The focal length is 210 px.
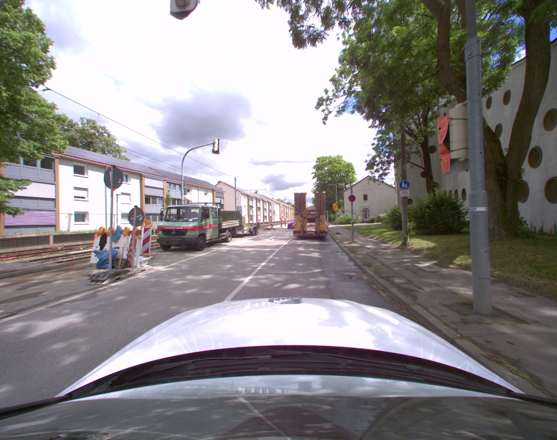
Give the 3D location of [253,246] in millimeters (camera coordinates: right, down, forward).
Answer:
(-1699, 1563, 12045)

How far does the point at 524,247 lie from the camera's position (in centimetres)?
524

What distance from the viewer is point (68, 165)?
21.9m

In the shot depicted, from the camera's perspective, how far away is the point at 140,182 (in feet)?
95.6

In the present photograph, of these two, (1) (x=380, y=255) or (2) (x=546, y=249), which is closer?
(2) (x=546, y=249)

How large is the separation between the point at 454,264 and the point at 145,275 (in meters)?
8.61

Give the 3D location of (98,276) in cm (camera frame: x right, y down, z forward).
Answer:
(-456, 141, 519)

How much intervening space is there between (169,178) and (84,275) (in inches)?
1262

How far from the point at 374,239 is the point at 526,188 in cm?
682

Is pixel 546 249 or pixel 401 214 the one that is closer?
pixel 546 249

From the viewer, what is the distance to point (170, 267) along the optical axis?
684 centimetres

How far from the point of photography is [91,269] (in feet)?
21.3

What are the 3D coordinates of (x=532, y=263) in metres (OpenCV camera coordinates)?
(5.27, 0.93, 4.39)

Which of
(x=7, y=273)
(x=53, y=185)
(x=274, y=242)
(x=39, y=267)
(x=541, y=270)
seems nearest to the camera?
(x=541, y=270)

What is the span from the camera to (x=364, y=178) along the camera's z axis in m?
38.9

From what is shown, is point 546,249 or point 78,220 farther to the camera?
point 78,220

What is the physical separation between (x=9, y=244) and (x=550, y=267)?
21431 mm

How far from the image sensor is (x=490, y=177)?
21.4 ft

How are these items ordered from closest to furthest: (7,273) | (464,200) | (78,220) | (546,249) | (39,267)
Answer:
(546,249)
(7,273)
(39,267)
(464,200)
(78,220)

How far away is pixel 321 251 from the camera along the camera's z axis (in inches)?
384

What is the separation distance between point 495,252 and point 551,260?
3.74 feet

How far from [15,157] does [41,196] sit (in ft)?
30.1

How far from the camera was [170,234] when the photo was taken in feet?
32.6
